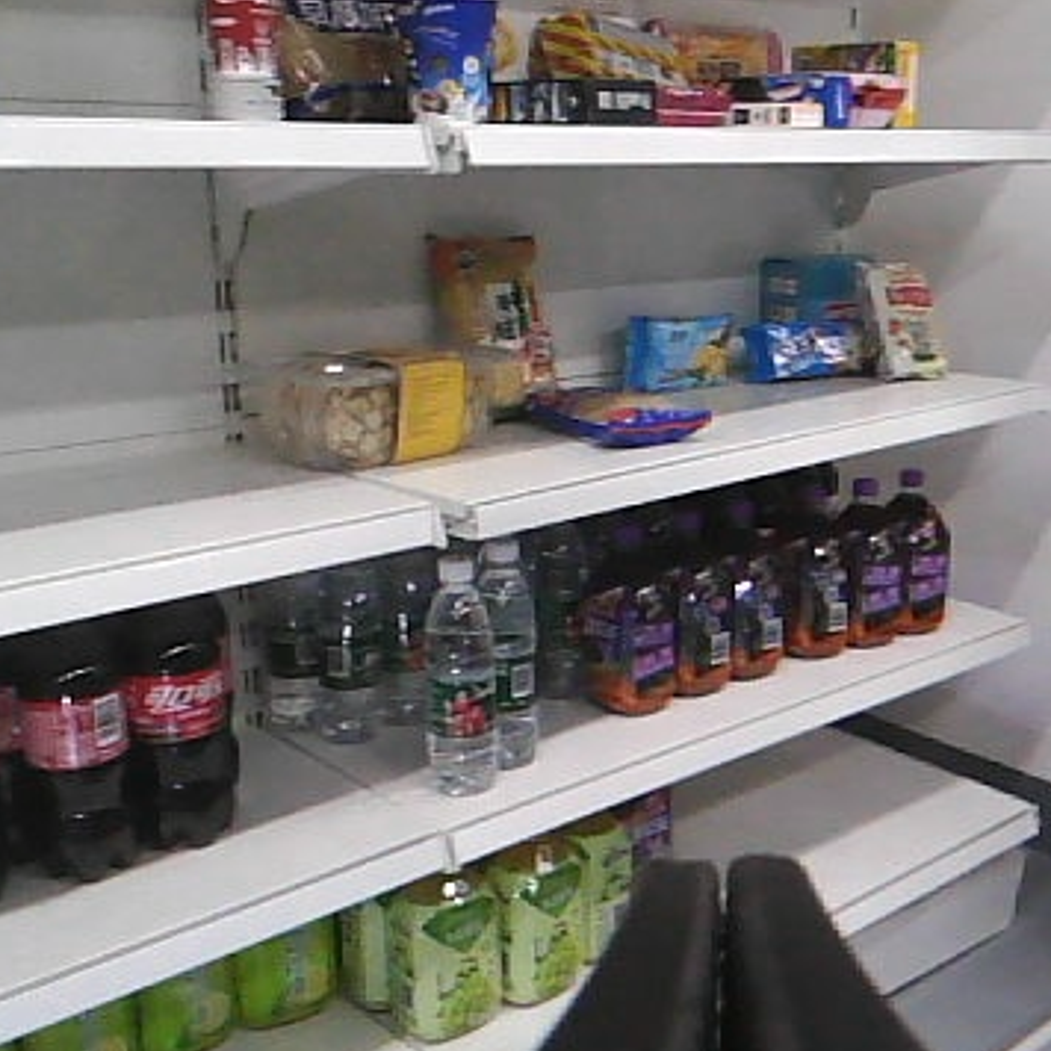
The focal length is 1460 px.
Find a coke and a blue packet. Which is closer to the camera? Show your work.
Coke: pixel (184, 757), depth ≈ 121.0 cm
Blue packet: pixel (677, 352), depth ≈ 166.7 cm
Compare the depths: 121.0 < 166.7
Closer to the camera: coke
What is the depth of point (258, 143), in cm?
100.7
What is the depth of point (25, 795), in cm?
117.2
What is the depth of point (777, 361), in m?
1.753
